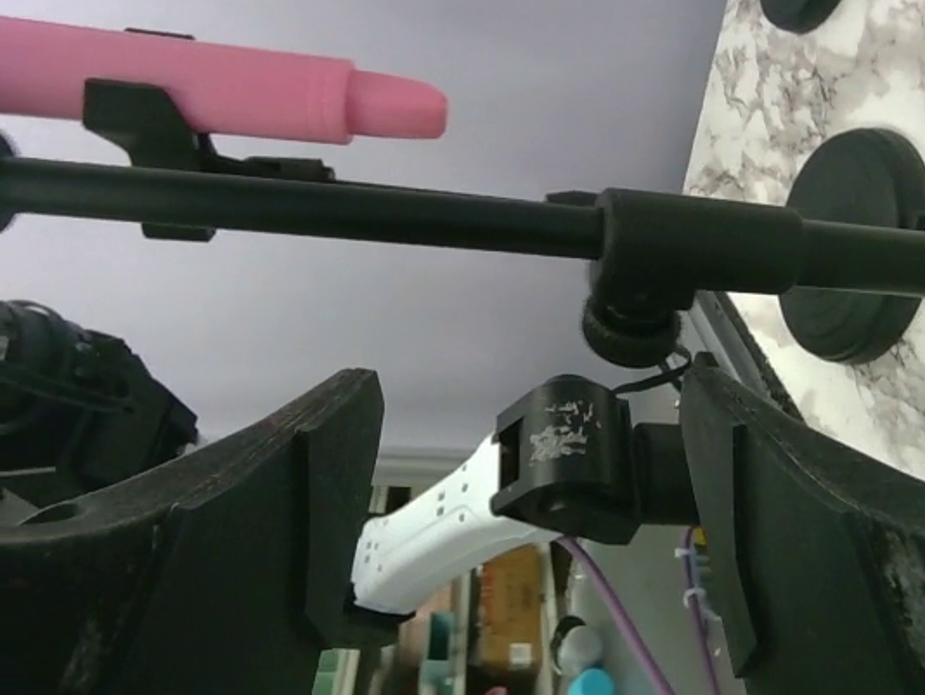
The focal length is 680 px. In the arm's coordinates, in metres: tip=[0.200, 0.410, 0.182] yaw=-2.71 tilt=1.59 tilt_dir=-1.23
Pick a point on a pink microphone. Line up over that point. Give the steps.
Pink microphone: pixel (262, 84)
Going straight down, the gripper lands: right of the picture
Offset right in the picture ~ -0.015 m
Offset up in the picture ~ 0.133 m
Picture right, in the arm's axes = (cos(yaw), sin(yaw)) = (cos(-2.71), sin(-2.71)) = (-0.908, -0.418)
Picture up, in the arm's axes = (-sin(yaw), cos(yaw)) = (0.418, -0.908)
Move = offset right * picture right + offset up * picture up = -0.015 * (-0.908, -0.418) + 0.133 * (0.418, -0.908) = (0.069, -0.114) m
Goal = tip + move = (0.200, 0.410) + (0.069, -0.114) = (0.269, 0.296) m
Length of the move = sqrt(0.069**2 + (-0.114)**2) = 0.133 m
Lined up before the move (within 0.02 m)? 0.133 >= 0.02, so no
